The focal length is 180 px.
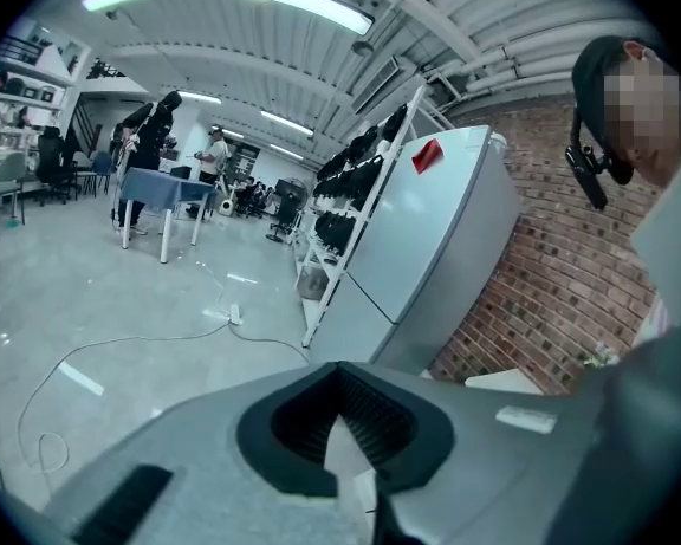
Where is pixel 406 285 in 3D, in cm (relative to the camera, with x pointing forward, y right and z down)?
(65.9, 24.9, 4.9)

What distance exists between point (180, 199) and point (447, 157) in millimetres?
2070

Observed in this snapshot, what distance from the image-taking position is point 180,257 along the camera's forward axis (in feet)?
5.068

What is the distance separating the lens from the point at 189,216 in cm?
278.3

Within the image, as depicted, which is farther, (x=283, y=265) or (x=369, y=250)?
(x=283, y=265)

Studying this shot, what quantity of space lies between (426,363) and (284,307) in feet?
4.219

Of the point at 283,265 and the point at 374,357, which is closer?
the point at 374,357

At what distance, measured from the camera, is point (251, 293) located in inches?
63.59

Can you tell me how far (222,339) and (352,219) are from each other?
115.3cm

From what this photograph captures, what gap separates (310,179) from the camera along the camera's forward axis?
4841mm

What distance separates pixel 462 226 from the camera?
584 mm

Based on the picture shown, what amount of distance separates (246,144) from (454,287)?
628.2cm

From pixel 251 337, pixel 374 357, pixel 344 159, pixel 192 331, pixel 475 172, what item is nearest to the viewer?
pixel 475 172

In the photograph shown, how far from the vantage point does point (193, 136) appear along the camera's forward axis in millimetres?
3542

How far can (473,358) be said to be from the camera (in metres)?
0.810

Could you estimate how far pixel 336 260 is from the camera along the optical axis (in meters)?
1.339

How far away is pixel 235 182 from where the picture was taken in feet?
15.186

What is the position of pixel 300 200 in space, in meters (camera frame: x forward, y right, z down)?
(4.729, -1.094, -2.018)

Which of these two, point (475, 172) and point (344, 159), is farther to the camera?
point (344, 159)

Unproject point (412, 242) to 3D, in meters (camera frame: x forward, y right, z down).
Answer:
(0.687, 0.286, -0.118)

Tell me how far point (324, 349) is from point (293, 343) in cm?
34.4

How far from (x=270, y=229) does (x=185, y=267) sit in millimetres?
3347

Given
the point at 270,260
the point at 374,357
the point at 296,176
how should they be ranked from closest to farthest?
the point at 374,357
the point at 270,260
the point at 296,176
